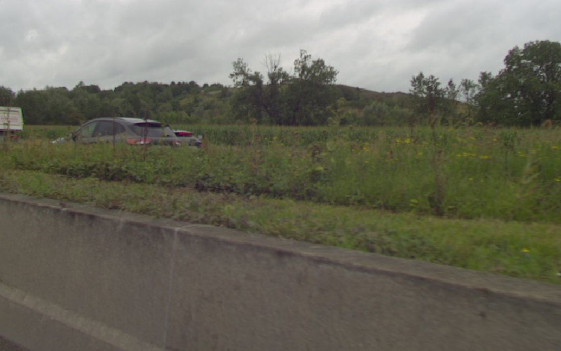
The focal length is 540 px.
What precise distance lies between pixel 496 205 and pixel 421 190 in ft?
1.89

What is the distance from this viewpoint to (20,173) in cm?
640

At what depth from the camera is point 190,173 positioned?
18.4 feet

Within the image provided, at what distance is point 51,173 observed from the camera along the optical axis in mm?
6638

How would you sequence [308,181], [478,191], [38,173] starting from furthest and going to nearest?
[38,173]
[308,181]
[478,191]

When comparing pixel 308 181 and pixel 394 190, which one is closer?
pixel 394 190

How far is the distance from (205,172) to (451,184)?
225 cm

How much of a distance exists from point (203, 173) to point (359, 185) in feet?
5.80

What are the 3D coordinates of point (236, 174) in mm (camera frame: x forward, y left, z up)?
(5175, 427, 16)

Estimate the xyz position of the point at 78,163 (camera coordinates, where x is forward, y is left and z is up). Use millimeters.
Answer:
(6441, 2447, 137)

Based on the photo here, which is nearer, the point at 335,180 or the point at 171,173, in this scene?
the point at 335,180

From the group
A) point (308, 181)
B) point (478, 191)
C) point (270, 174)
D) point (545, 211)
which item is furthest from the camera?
point (270, 174)

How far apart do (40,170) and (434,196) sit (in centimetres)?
513

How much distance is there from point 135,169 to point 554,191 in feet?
12.7

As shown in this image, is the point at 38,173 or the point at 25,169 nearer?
the point at 38,173

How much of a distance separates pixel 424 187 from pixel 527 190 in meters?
0.65

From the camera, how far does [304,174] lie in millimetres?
4675

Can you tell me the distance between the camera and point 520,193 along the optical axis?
362cm

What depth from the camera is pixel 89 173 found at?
6.30 m

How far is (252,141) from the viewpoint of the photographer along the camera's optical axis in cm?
576

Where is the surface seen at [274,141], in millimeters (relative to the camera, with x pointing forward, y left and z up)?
(5738, 69, 348)

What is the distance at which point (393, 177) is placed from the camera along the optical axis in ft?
15.1

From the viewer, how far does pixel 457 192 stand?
3.81 meters
